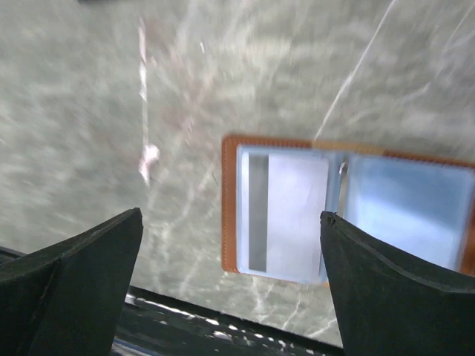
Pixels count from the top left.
how far ahead of the gripper tips is the tan leather wallet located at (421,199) along its axis
(Unit: cm) About 2.7 cm.
how much do we shift the wrist sideways to center the fingers on the tan leather wallet
(Unit: cm) About 11.0 cm right.
